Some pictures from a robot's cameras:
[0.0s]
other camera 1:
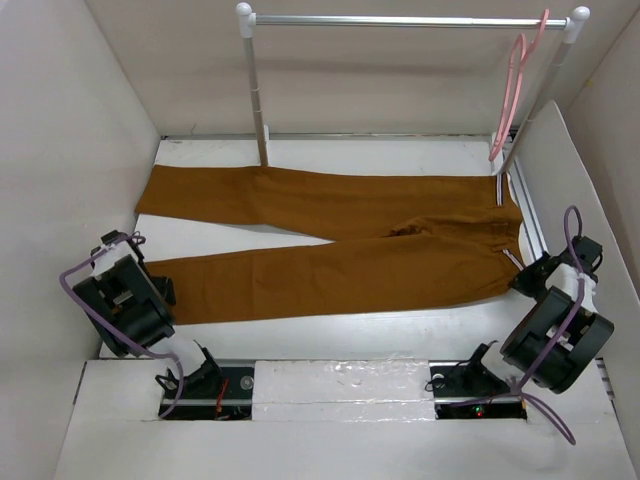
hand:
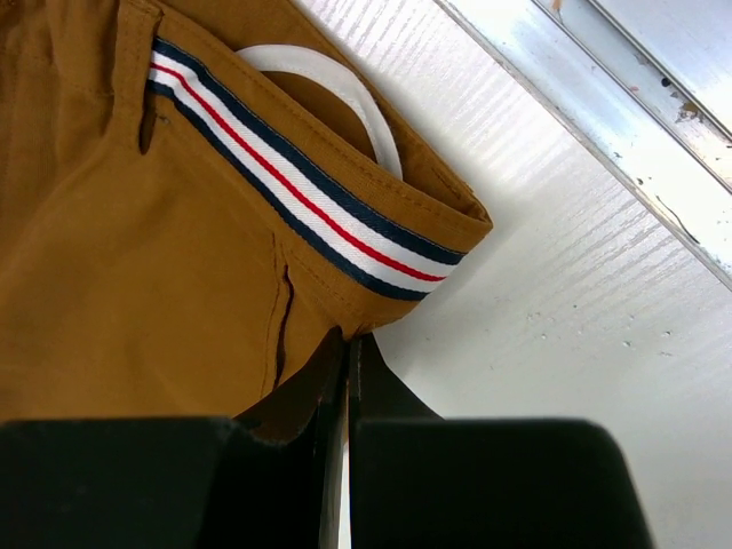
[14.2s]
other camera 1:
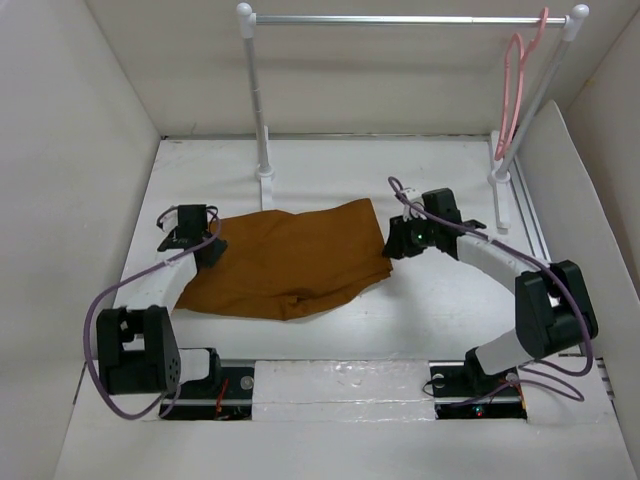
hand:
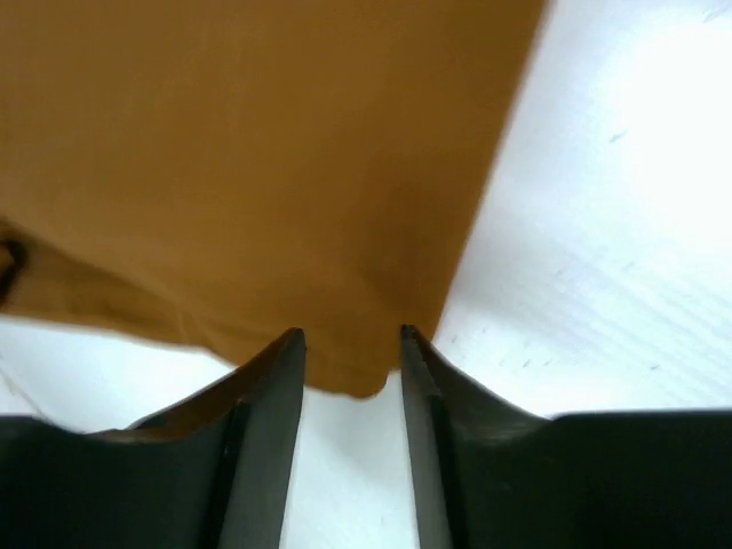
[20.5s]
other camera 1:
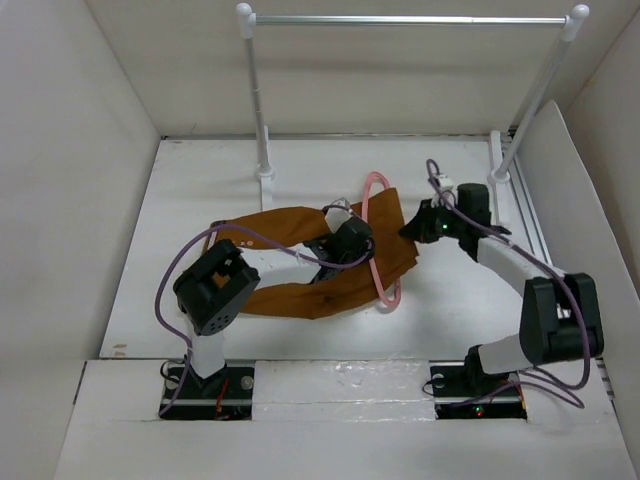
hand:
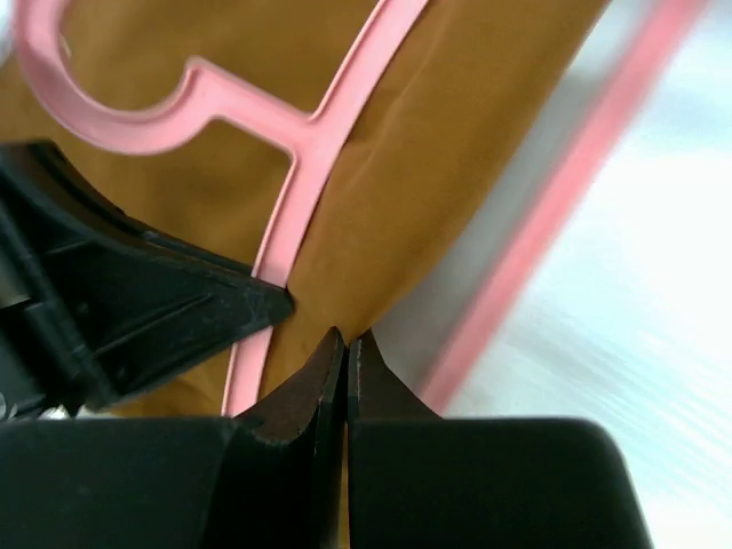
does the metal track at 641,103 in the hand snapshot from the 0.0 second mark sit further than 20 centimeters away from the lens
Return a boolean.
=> false
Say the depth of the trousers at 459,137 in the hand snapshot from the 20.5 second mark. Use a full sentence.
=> From where the picture was taken, the trousers at 459,137 in the hand snapshot from the 20.5 second mark is about 16.6 centimeters away.
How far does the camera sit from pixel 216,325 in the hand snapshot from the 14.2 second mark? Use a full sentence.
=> Measured from the camera, pixel 216,325 in the hand snapshot from the 14.2 second mark is 21.8 centimeters away.
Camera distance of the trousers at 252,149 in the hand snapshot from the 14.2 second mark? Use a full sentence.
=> Relative to the camera, the trousers at 252,149 in the hand snapshot from the 14.2 second mark sits at a depth of 19.8 centimeters.
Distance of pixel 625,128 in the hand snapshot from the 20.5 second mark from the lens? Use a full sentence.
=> Measured from the camera, pixel 625,128 in the hand snapshot from the 20.5 second mark is 19.2 centimeters away.
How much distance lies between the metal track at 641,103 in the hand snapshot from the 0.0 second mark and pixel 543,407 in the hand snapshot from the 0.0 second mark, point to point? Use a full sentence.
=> The metal track at 641,103 in the hand snapshot from the 0.0 second mark and pixel 543,407 in the hand snapshot from the 0.0 second mark are 11.1 centimeters apart.
